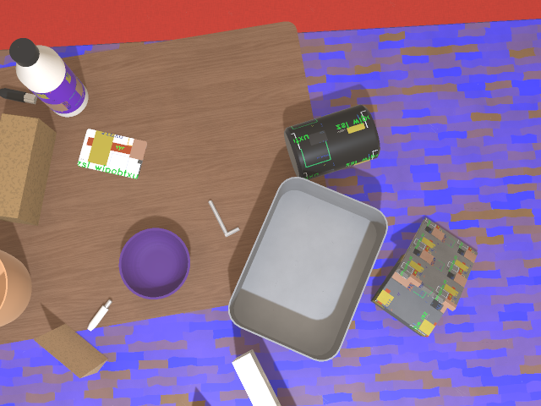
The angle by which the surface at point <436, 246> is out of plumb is 52°.
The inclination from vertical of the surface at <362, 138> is 68°.
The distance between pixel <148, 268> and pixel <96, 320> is 9 centimetres.
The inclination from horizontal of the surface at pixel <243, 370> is 0°.
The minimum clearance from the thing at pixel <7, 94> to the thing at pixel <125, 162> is 8 centimetres.
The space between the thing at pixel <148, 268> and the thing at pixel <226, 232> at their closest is 6 centimetres.
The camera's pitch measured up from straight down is 10°.
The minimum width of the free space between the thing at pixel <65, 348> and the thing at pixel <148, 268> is 9 centimetres.
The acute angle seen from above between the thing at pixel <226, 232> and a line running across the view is 63°.
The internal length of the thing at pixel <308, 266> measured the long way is 19 centimetres.
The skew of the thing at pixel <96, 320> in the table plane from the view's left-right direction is 55°.
